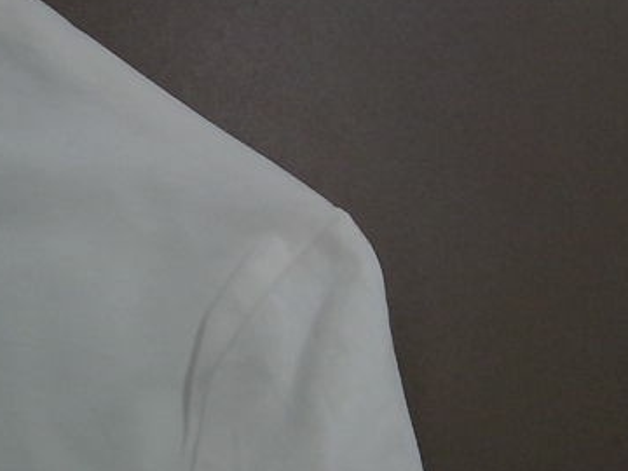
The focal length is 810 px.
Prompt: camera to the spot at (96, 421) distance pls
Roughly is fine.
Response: 20 cm from the camera.

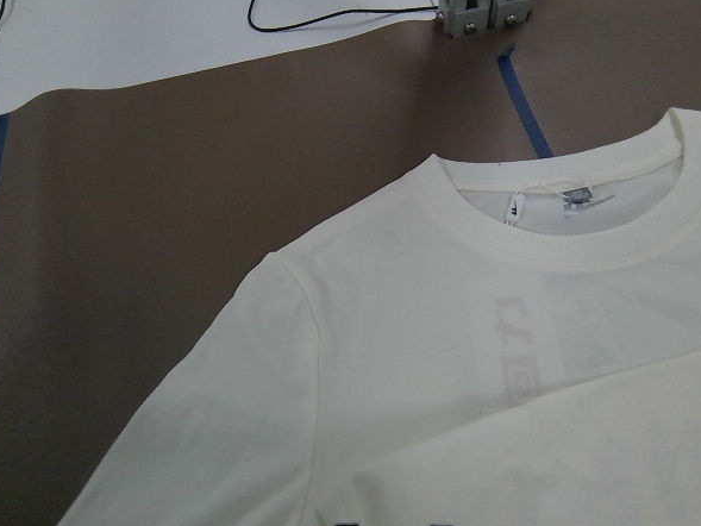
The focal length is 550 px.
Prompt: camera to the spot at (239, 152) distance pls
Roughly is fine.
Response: 41 cm from the camera.

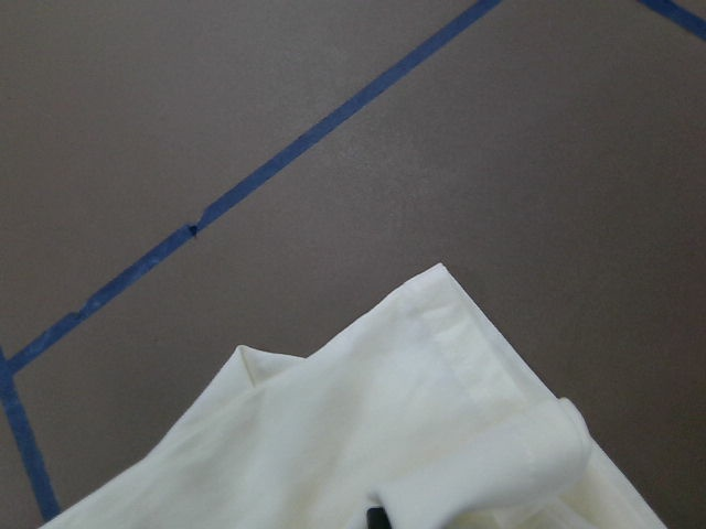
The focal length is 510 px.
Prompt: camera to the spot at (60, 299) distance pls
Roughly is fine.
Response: 28 cm from the camera.

